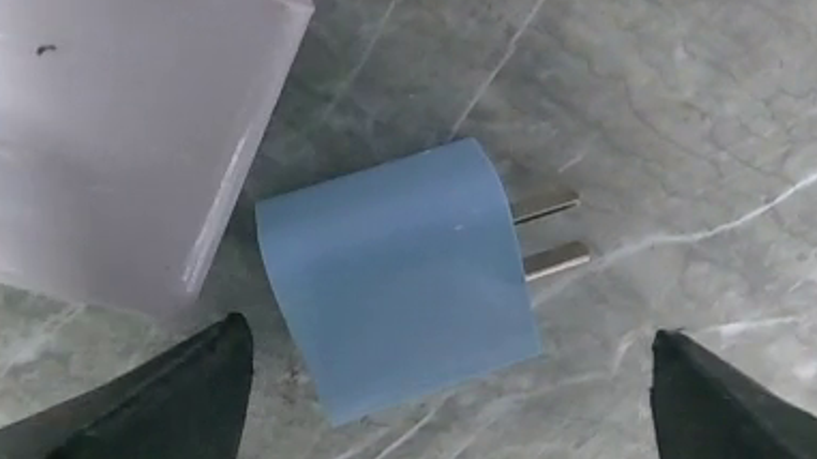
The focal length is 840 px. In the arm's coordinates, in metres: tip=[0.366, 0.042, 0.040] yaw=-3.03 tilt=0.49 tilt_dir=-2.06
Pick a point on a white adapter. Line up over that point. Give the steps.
White adapter: pixel (35, 101)
Going straight down, the gripper lands at: (448, 341)
Offset right in the image ≈ -0.057 m
Offset up in the image ≈ 0.050 m
Image right, in the arm's axes = (cos(yaw), sin(yaw)) = (cos(-3.03), sin(-3.03)) = (-0.994, -0.111)
Image up, in the arm's axes = (-sin(yaw), cos(yaw)) = (0.111, -0.994)
Move = offset right * image right + offset up * image up = -0.057 * (-0.994, -0.111) + 0.050 * (0.111, -0.994) = (0.062, -0.043) m
Target = tip + move = (0.366, 0.042) + (0.062, -0.043) = (0.428, -0.001) m
Length of the move = sqrt(0.062^2 + (-0.043)^2) = 0.075 m
Lined up before the move (within 0.02 m)? 0.075 >= 0.02, so no
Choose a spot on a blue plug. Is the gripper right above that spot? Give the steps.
Blue plug: pixel (404, 277)
Going straight down, the gripper lands at: (448, 341)
Offset right in the image ≈ -0.007 m
Offset up in the image ≈ 0.014 m
Image right, in the arm's axes = (cos(yaw), sin(yaw)) = (cos(-3.03), sin(-3.03)) = (-0.994, -0.111)
Image up, in the arm's axes = (-sin(yaw), cos(yaw)) = (0.111, -0.994)
Move = offset right * image right + offset up * image up = -0.007 * (-0.994, -0.111) + 0.014 * (0.111, -0.994) = (0.009, -0.013) m
Target = tip + move = (0.366, 0.042) + (0.009, -0.013) = (0.375, 0.029) m
Length of the move = sqrt(0.009^2 + (-0.013)^2) = 0.016 m
Lined up (within 0.02 m)? 0.016 < 0.02, so yes
